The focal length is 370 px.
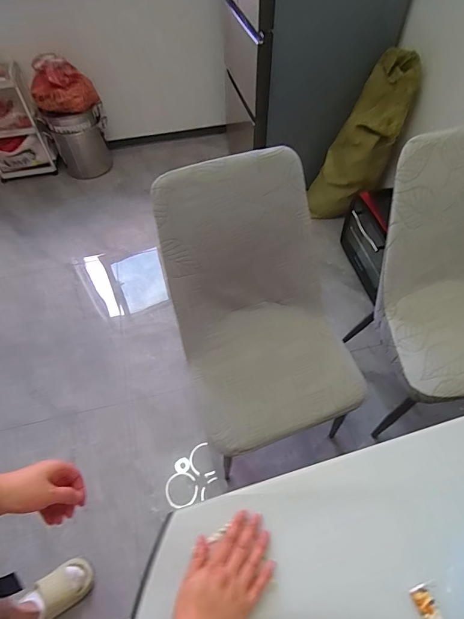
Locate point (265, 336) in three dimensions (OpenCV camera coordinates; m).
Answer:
(0.098, 0.079, 1.069)

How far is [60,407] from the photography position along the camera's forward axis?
1.413 m

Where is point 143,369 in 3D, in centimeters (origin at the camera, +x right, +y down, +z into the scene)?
(-35.5, 24.4, 149.1)

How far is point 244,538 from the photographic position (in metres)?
0.539

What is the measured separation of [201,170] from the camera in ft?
2.771

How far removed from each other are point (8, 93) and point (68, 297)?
2.969ft

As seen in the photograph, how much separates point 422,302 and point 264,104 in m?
1.223

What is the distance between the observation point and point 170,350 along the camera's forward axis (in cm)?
153.6

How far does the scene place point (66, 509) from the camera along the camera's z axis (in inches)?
20.59

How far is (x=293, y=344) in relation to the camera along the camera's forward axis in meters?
1.057

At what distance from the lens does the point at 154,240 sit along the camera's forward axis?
1.842 m

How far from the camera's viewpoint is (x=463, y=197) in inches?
39.88

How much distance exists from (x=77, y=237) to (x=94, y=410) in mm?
838

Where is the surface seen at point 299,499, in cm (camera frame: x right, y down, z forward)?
(10.8, 30.7, 59.8)

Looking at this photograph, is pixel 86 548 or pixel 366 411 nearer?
pixel 86 548

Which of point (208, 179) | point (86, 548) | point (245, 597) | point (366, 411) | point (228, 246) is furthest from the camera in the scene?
point (366, 411)

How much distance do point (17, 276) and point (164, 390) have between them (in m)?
0.848

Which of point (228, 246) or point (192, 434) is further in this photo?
point (192, 434)

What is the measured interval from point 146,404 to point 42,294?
2.228ft

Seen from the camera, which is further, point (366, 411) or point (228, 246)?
point (366, 411)

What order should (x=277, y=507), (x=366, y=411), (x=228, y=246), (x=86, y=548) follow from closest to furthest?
1. (x=277, y=507)
2. (x=228, y=246)
3. (x=86, y=548)
4. (x=366, y=411)

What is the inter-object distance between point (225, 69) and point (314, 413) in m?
2.134

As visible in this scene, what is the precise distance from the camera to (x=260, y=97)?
167.6 cm
